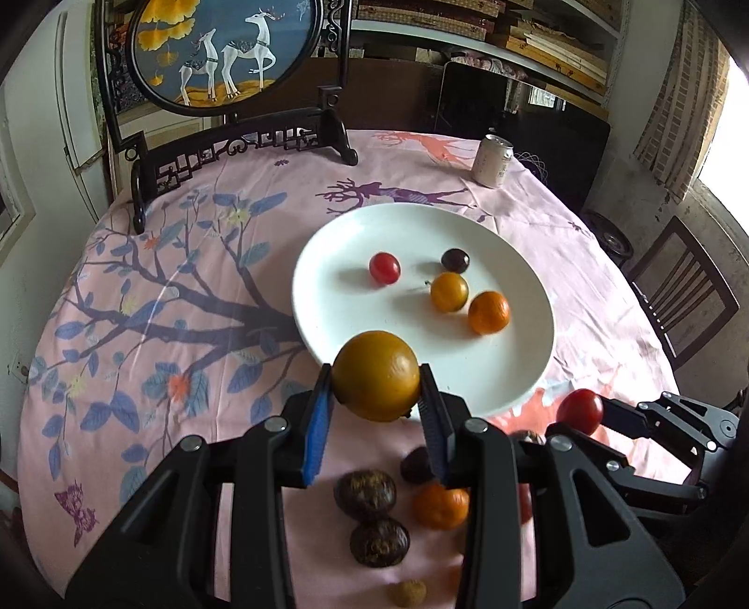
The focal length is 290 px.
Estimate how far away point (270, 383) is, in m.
0.212
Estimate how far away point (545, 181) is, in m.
1.147
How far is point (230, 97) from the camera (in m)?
0.319
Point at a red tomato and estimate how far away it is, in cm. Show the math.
Location: (383, 265)
Edges: (384, 252), (384, 284)
Span in the image = 284 - 252 = 32 px
True span ~ 2.9 cm
Depth = focal length * true span / span in the image = 290 * 2.9 / 32 = 26.3 cm
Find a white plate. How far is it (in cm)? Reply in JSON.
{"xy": [336, 299], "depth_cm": 26.3}
